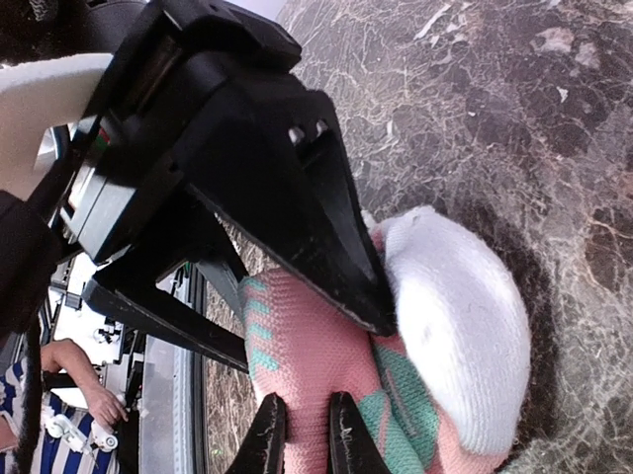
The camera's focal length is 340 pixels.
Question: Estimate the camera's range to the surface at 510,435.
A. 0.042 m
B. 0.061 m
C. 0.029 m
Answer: B

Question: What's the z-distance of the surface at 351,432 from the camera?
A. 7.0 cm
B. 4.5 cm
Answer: A

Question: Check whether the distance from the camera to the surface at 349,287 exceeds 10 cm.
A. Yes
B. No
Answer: B

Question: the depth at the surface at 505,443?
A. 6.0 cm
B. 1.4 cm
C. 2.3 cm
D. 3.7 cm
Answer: A

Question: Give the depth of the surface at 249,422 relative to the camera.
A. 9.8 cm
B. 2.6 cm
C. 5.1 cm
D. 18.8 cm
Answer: D

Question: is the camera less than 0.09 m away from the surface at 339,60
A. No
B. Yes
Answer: A

